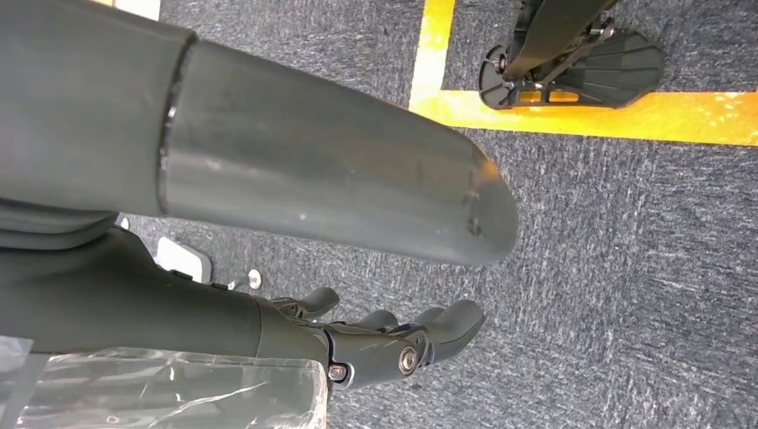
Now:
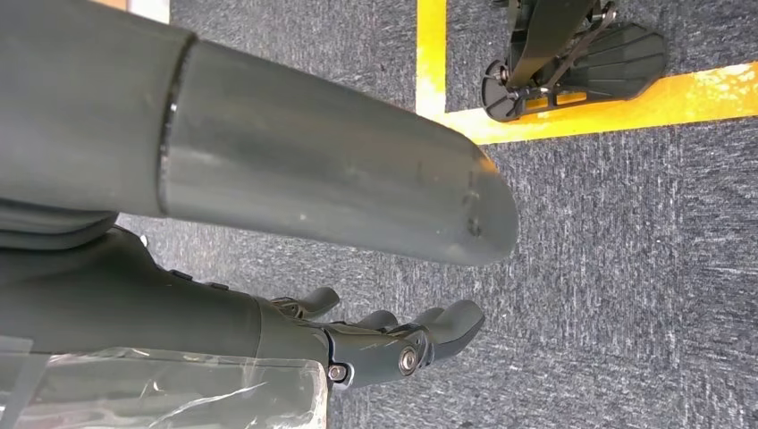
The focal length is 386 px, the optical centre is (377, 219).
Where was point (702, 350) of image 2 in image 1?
[633, 350]
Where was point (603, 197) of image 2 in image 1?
[575, 199]
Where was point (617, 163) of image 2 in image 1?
[594, 168]
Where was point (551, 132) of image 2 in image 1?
[539, 127]
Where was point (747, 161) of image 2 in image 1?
[710, 186]
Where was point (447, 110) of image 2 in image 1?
[443, 87]
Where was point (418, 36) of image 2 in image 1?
[426, 4]
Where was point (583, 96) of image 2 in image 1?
[575, 97]
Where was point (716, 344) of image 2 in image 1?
[646, 347]
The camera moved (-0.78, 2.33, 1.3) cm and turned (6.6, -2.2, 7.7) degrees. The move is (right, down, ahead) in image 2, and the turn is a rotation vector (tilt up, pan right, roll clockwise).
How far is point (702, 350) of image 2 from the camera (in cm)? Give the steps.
Match in image 1: (633, 350)
Lens distortion: small
With the camera's turn undone = (633, 350) rotated by (-6.6, 2.2, -7.7) degrees = (686, 366)
Shift in x = 686 − 702 = -16 px
Pixels from centre = 686 − 377 = 309 px
Depth = (focal length × move right − pixels from centre × move ahead) / shift = (386 × (-0.78) − 309 × 1.3) / (-16) = (-301.08 − 401.7) / (-16) = -702.78 / (-16) = 43.9 cm
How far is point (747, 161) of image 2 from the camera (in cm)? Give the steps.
Match in image 1: (710, 186)
Lens distortion: small
With the camera's turn undone = (710, 186) rotated by (-6.6, 2.2, -7.7) degrees = (728, 184)
Shift in y = 184 − 161 = 23 px
Pixels from centre = 184 − 219 = -35 px
Depth = (focal length × move down − pixels from centre × move ahead) / shift = (386 × 2.33 − (-35) × 1.3) / 23 = (899.38 − (-45.5)) / 23 = 944.88 / 23 = 41.1 cm
